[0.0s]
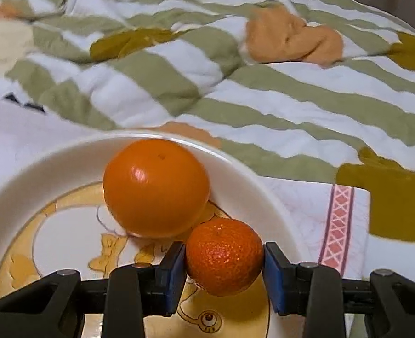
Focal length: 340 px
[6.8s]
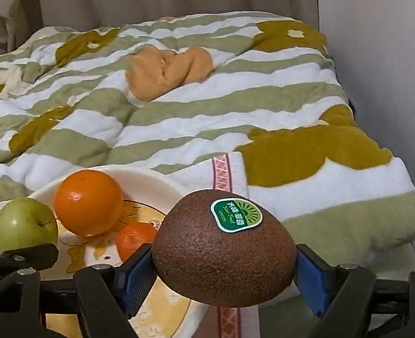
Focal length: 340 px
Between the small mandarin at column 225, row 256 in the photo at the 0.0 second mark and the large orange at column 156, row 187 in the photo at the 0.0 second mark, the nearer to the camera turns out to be the small mandarin.
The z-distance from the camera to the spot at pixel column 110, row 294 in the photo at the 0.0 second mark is 8.2 cm.
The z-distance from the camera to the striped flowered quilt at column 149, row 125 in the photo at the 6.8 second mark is 72.8 cm.
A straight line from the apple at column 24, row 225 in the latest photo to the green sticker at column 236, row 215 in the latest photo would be 17.2 cm long.
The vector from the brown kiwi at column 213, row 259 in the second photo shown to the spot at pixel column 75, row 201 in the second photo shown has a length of 17.8 cm.
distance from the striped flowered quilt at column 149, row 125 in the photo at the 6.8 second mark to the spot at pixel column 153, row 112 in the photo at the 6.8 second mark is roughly 4.2 cm
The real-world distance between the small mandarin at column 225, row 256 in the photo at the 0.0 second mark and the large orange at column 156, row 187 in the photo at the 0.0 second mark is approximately 6.2 cm.
